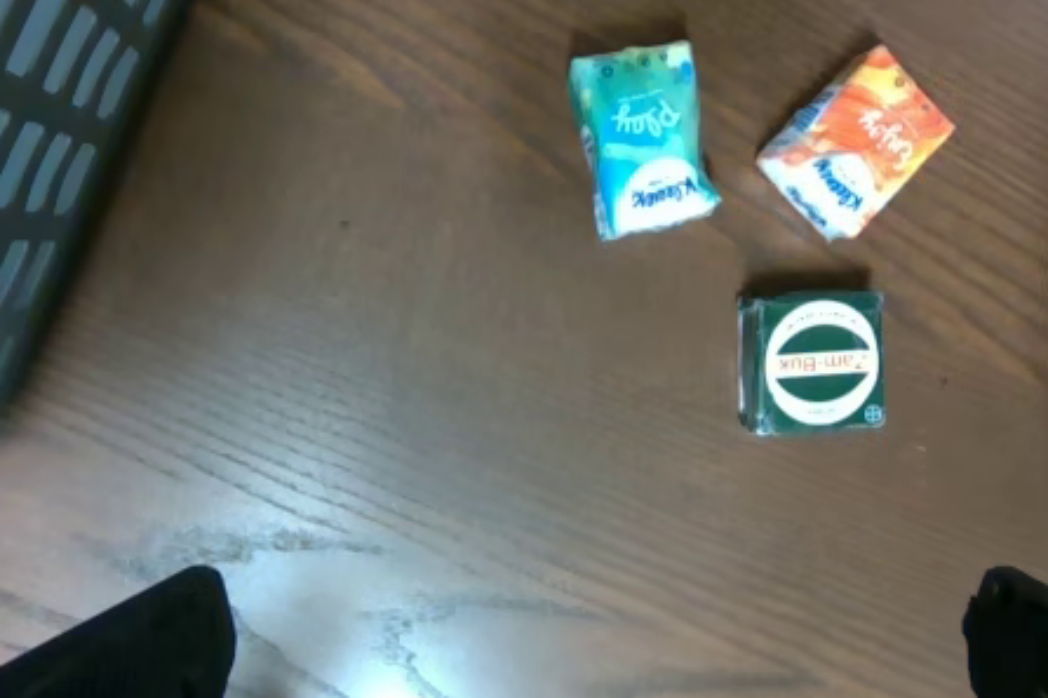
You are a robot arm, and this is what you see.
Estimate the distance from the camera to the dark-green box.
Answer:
Somewhere near 34.0 cm.
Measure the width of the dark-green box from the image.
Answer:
It's about 6.5 cm across.
